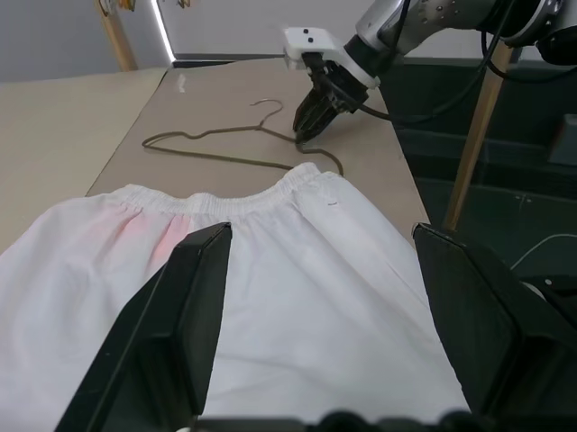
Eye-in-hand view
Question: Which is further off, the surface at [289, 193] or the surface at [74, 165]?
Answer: surface at [74, 165]

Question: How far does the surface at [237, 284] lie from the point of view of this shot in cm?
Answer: 29.7

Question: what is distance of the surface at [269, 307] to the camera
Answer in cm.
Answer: 27.9

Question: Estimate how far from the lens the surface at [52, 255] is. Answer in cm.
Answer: 33.3

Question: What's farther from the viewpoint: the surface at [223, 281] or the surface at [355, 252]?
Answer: surface at [355, 252]

